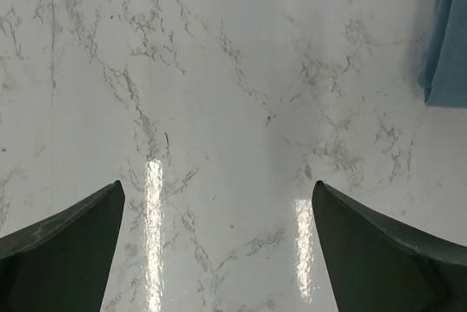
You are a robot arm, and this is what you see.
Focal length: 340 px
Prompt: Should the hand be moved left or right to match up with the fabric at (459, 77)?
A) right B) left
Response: A) right

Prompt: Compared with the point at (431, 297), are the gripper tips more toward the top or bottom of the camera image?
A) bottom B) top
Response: B) top

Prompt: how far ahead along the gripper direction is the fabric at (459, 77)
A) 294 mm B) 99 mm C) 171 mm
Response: B) 99 mm

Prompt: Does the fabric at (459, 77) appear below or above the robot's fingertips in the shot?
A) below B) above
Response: B) above

